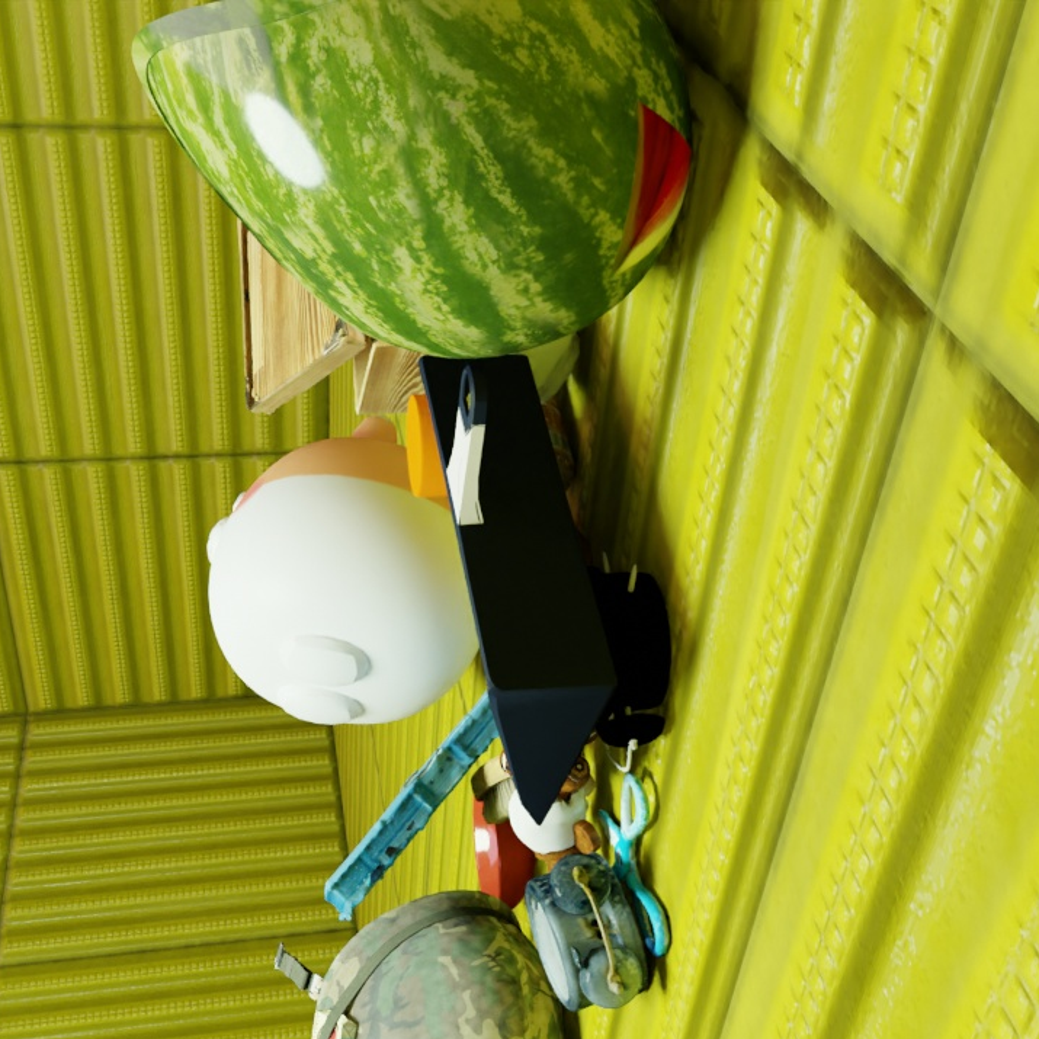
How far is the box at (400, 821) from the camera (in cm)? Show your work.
Opposite edges: (491, 707), (331, 906)
Physical size ≈ 20.1 cm
Size in pixels = √((491 − 331)² + (906 − 707)²) = 255 px
Focal length ≈ 1330 px
Distance from the camera = focal length × physical size ÷ size in pixels = 1330 × 20.1 ÷ 255 = 104.8 cm
